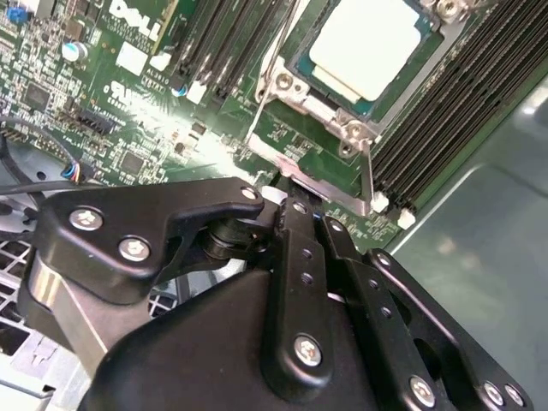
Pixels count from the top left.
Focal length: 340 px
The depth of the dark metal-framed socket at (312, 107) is 0.181 meters.
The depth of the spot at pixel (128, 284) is 0.068 meters.
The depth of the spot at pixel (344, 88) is 0.175 meters.
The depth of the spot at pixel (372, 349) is 0.077 meters.
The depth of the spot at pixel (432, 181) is 0.204 meters.
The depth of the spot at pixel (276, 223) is 0.126 meters.
